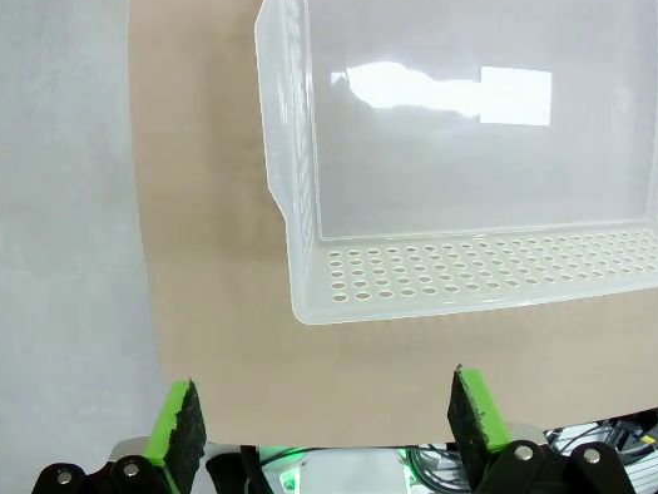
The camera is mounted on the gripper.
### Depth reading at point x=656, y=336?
34.4 cm

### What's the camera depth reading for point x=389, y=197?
28.0 cm

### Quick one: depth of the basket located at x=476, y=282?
24.0 cm

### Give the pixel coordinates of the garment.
No garment in view, so I can't say.

